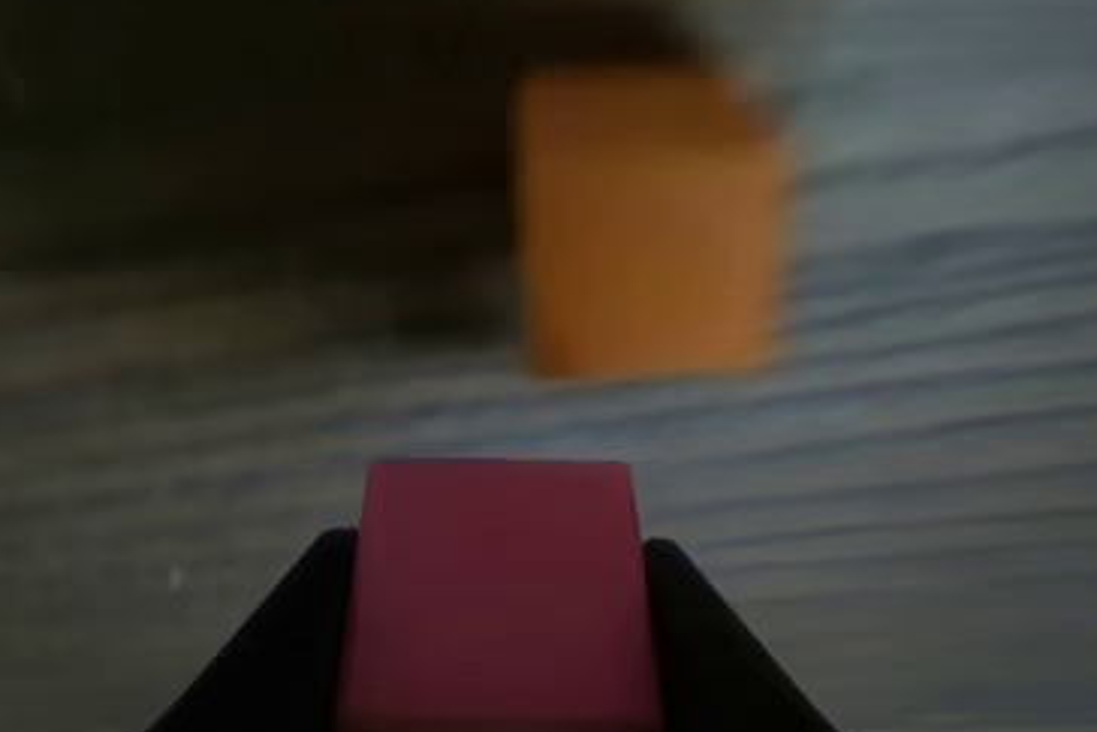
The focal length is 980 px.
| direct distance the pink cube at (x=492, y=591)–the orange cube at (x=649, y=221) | 3.8 centimetres |
